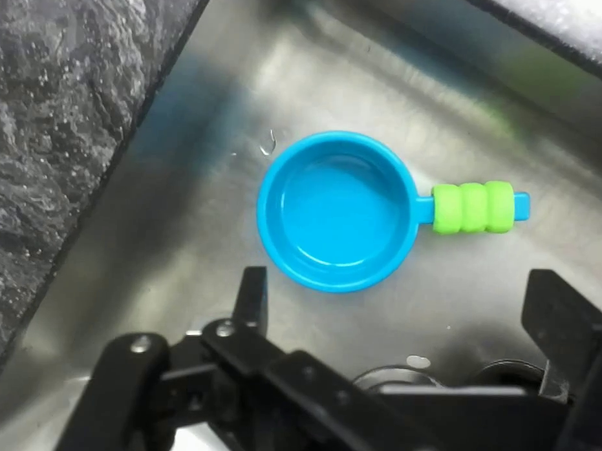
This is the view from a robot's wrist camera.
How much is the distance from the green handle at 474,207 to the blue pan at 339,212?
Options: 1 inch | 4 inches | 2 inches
4 inches
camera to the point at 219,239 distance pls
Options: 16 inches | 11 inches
16 inches
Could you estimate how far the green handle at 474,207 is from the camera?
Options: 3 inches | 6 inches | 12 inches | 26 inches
12 inches
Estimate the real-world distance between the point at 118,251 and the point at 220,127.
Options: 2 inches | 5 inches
5 inches
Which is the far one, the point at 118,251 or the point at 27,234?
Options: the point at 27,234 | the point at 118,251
the point at 118,251
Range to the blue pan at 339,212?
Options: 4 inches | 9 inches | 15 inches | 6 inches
15 inches
